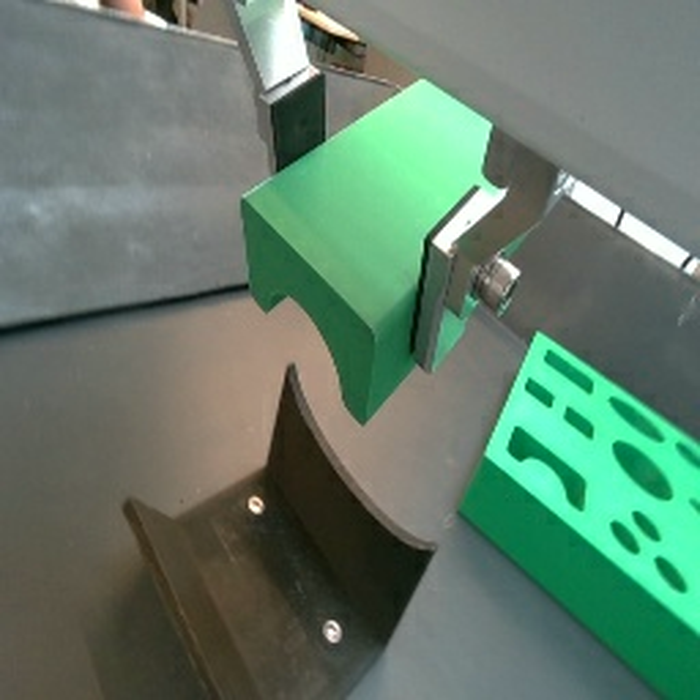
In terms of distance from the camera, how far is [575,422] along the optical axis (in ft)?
1.325

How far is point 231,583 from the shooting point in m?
0.240

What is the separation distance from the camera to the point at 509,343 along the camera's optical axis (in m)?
0.573

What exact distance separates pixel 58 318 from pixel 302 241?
0.973 feet

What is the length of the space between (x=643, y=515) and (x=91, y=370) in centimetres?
43.2

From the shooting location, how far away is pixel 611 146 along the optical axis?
0.061m

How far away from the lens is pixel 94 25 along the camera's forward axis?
378mm

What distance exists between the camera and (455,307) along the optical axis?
11.6 cm

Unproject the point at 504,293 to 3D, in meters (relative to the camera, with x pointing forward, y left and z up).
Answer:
(0.110, -0.042, 0.011)

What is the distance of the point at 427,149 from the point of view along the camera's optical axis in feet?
0.496

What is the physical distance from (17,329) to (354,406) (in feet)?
1.012

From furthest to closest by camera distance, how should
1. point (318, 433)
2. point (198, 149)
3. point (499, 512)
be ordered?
point (198, 149) → point (499, 512) → point (318, 433)

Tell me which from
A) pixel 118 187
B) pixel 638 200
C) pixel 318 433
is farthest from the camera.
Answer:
pixel 118 187

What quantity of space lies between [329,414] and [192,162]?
23.5 centimetres

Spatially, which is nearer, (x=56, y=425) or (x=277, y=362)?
(x=56, y=425)

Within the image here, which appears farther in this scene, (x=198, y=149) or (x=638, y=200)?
(x=198, y=149)

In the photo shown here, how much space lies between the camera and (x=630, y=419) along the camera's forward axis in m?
0.447

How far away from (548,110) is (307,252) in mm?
73

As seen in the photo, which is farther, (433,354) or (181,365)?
(181,365)

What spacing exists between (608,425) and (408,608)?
0.257m

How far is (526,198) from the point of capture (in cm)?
9.5

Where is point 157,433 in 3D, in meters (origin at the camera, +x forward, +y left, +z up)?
(0.299, 0.130, -0.044)

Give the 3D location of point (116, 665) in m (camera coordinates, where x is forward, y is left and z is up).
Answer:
(0.205, 0.109, -0.115)
